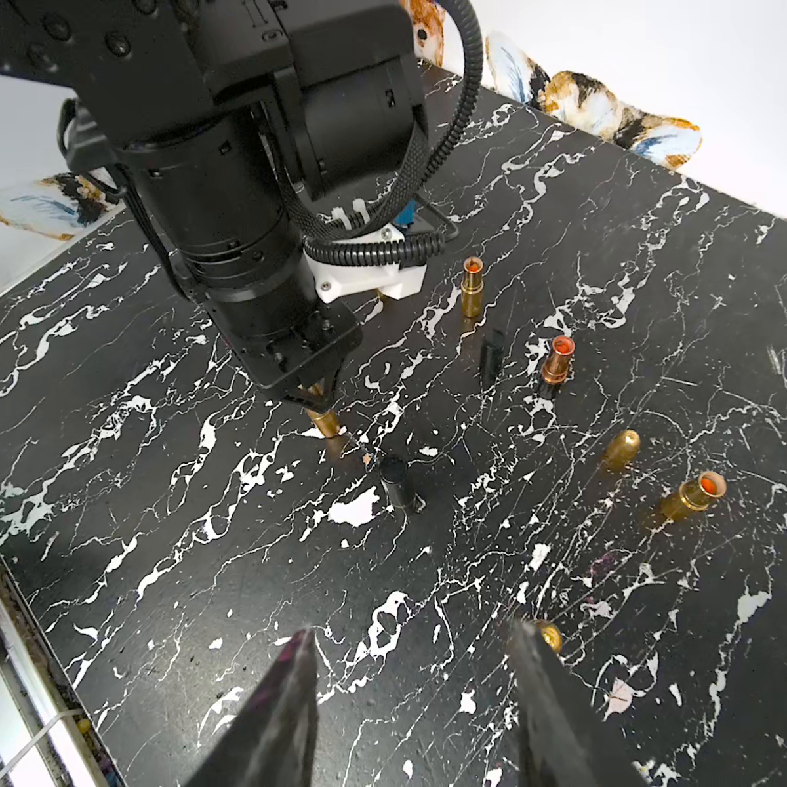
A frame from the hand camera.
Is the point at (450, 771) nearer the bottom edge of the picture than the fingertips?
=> Yes.
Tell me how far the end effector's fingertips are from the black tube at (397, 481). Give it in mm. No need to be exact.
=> Approximately 199 millimetres.
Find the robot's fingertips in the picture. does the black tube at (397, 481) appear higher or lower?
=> Higher.
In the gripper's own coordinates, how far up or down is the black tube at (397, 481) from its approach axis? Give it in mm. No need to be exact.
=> 89 millimetres down.
